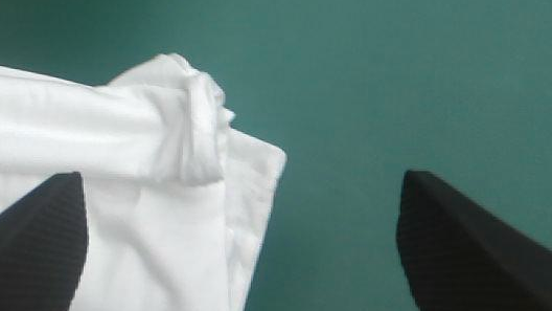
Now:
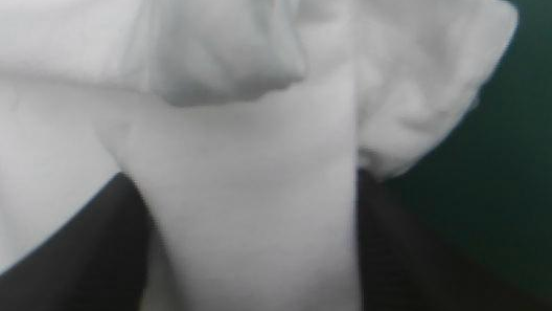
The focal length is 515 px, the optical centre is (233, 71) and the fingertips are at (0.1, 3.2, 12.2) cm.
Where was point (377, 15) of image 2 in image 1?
[236, 158]
